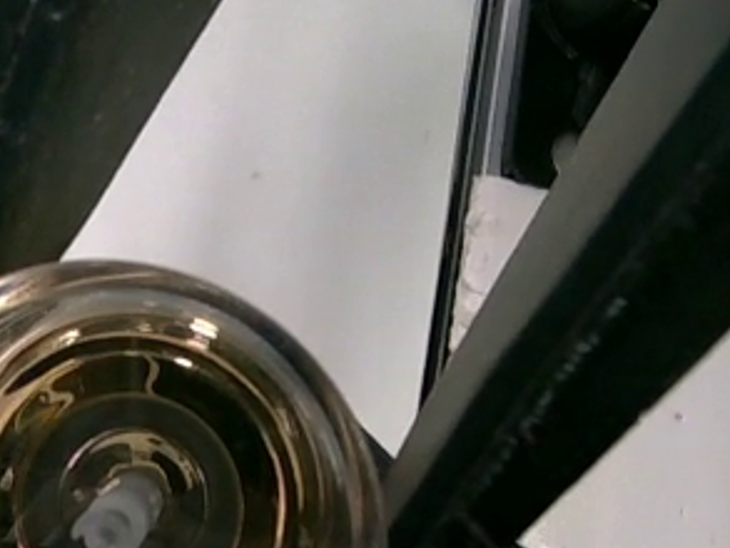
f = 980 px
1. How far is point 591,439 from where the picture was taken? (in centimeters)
6.6cm
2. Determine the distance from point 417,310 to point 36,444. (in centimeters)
38.0cm
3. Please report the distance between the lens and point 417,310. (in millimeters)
448mm
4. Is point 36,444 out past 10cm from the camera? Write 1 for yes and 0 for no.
0
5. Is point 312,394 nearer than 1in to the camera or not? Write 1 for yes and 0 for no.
0
